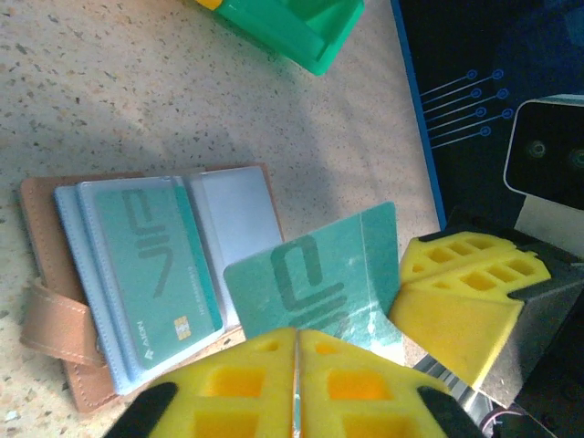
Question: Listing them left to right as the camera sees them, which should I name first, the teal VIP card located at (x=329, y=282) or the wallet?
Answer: The wallet

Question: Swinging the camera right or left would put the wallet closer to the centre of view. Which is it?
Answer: Left

